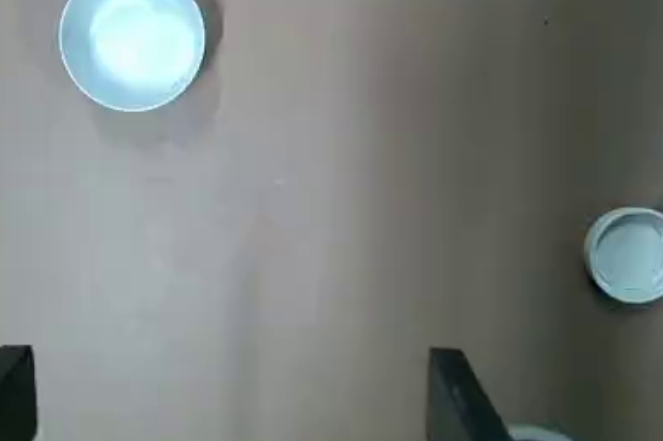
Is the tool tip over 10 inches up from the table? Yes
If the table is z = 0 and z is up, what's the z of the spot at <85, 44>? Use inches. 0.6 inches
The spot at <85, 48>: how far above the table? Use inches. 0.7 inches
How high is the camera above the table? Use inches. 23.3 inches
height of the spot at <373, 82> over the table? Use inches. 0.0 inches
